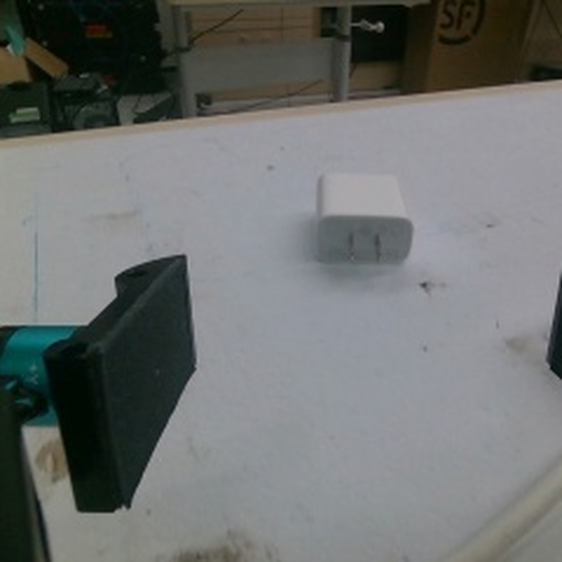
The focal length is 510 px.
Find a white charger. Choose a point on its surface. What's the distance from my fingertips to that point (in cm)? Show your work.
Where the fingertips would meet: pixel (374, 309), depth ≈ 11.2 cm
White charger: pixel (364, 223), depth ≈ 24.0 cm
Ahead = object depth − fingertip depth = 24.0 − 11.2 = 12.8 cm
Right of the fingertips ≈ 0.7 cm
Down from the fingertips ≈ -3.3 cm
Distance = √(ahead² + right² + down²) = √(12.8² + 0.7² + (-3.3)²) = 13.2 cm
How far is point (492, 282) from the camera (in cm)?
24.8
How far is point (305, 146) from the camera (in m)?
0.376
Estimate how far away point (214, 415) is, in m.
0.178
